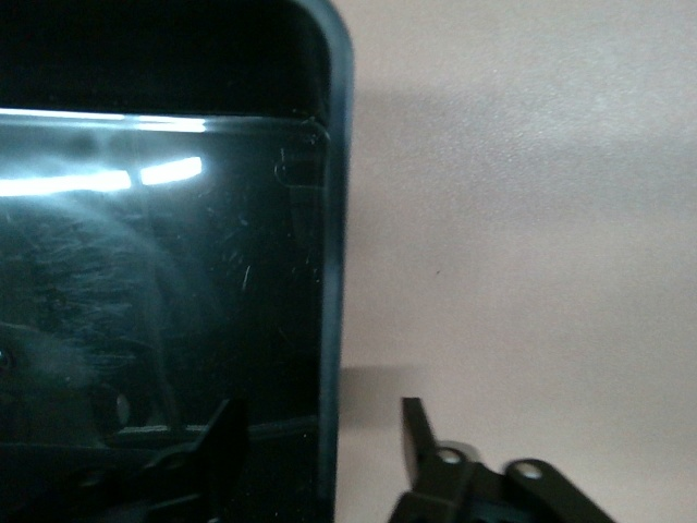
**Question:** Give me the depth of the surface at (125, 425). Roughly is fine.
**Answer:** 8 in

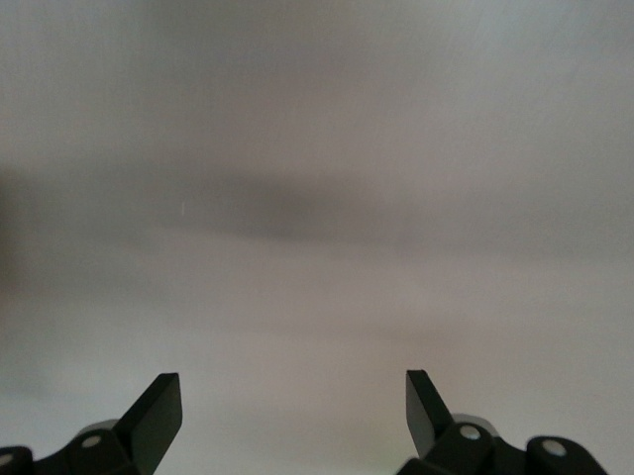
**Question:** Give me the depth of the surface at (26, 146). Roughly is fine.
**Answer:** 9 in

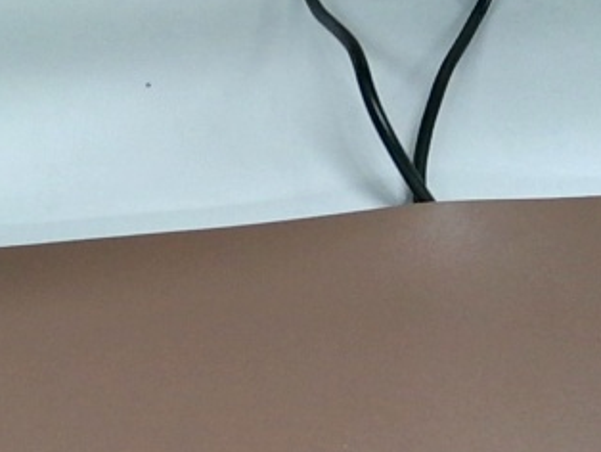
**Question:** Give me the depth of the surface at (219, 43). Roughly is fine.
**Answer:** 15 in

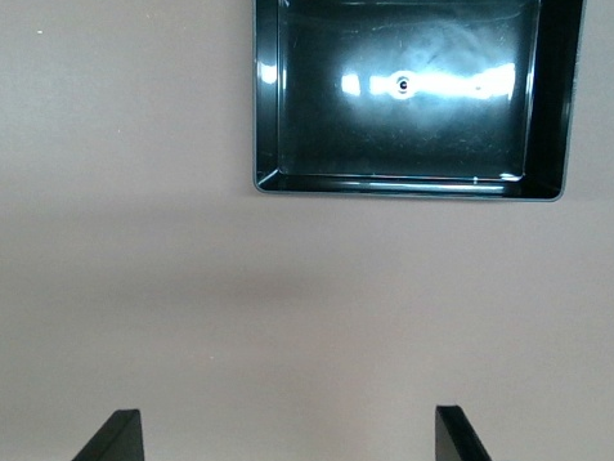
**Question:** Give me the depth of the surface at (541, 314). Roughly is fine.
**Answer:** 25 in

